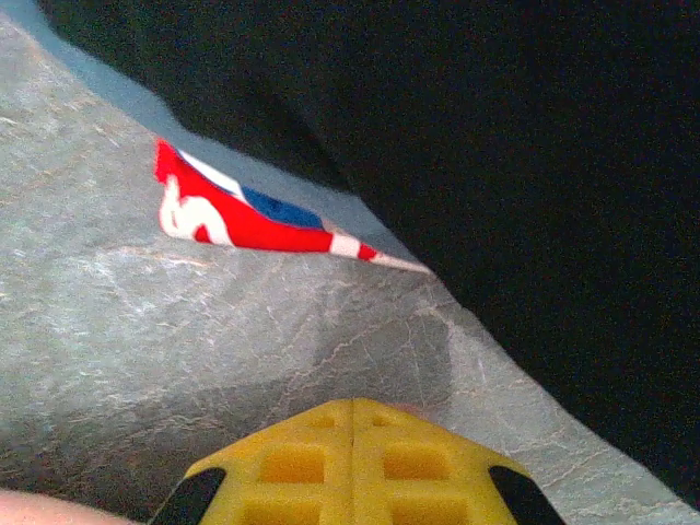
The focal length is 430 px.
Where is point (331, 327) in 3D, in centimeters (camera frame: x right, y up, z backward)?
(-0.9, -2.7, -17.1)

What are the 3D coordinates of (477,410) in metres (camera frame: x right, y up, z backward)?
(0.048, -0.059, -0.166)

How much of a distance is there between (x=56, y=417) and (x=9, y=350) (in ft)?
0.114

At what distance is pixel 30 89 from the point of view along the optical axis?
0.181 meters

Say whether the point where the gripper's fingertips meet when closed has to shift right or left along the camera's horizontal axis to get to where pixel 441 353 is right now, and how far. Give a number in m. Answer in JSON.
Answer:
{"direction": "right", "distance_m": 0.034}

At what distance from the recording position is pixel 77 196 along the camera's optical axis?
179mm

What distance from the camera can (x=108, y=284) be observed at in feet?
0.580

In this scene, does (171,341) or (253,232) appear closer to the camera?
(253,232)

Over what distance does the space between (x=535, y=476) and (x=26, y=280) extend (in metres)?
0.223

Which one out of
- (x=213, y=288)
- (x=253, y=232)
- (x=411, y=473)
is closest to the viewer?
(x=411, y=473)

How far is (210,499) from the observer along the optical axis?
2.25 inches

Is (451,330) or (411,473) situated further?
(451,330)

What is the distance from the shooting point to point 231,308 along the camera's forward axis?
173 mm

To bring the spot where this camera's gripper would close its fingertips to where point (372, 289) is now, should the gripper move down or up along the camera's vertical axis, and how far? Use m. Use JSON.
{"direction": "up", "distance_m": 0.023}

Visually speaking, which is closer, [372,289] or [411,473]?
[411,473]

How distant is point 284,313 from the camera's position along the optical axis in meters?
0.172

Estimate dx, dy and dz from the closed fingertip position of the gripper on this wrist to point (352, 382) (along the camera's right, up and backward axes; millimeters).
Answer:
(-1, -14, -76)

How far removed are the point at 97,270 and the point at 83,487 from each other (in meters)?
0.090

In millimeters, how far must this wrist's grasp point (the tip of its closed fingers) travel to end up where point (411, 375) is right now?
79

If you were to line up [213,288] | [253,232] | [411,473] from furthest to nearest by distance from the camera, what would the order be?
[213,288], [253,232], [411,473]

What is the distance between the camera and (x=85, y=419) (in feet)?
0.578

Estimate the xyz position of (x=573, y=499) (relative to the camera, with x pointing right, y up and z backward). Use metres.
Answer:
(0.085, -0.093, -0.163)

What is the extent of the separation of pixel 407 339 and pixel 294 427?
97mm

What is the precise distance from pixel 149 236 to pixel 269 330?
6.4 cm

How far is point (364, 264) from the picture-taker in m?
0.170

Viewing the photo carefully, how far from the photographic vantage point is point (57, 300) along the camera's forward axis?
178mm

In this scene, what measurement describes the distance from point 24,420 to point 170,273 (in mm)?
88
